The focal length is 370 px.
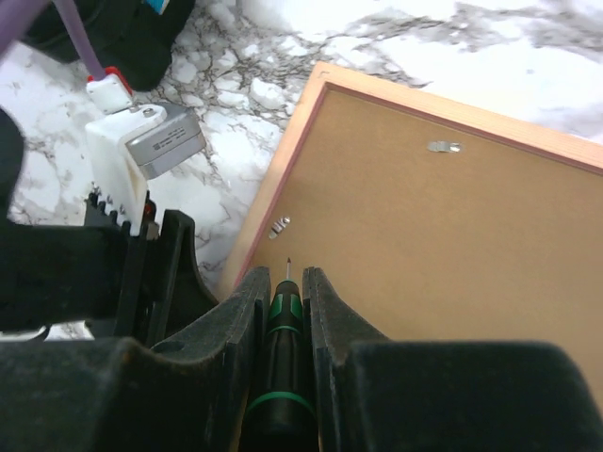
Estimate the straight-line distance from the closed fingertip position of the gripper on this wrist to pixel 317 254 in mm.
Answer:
146

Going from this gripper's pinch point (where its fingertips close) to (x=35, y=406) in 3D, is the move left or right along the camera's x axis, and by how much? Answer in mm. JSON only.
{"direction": "left", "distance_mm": 16}

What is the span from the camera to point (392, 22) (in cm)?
31.3

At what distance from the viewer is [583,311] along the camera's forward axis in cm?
24.7

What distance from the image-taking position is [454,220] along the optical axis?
27.2cm

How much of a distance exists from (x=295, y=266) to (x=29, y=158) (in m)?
0.328

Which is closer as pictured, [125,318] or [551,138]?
[125,318]

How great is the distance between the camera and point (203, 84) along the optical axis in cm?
35.4

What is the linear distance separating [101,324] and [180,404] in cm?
20.6

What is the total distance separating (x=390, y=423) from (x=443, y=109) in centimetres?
29.0

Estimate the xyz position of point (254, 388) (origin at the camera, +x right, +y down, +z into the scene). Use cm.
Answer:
(-1.1, 3.6, 8.4)

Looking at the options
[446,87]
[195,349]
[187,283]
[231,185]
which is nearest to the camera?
[195,349]

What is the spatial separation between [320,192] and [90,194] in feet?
0.538

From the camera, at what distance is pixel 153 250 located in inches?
8.43

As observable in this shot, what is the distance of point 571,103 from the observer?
269mm

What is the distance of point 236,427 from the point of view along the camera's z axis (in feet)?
0.228

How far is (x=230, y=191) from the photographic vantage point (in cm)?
33.2

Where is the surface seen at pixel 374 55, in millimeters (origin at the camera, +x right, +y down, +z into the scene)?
(60, -147, 313)

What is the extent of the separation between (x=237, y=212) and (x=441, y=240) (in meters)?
0.171

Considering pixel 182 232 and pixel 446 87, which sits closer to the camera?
pixel 182 232

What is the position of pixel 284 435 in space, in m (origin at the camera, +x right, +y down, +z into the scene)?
(-0.004, 0.041, 0.072)

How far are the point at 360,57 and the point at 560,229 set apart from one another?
0.206 metres

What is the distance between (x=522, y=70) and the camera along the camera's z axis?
0.281 meters

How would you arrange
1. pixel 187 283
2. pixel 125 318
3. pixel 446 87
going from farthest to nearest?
pixel 446 87
pixel 187 283
pixel 125 318

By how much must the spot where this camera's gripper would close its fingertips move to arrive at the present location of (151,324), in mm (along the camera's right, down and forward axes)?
(-81, 35, 60)

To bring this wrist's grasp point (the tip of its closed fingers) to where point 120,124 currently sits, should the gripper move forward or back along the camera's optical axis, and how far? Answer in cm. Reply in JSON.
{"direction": "forward", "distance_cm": 4.4}

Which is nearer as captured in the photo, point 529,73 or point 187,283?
point 187,283
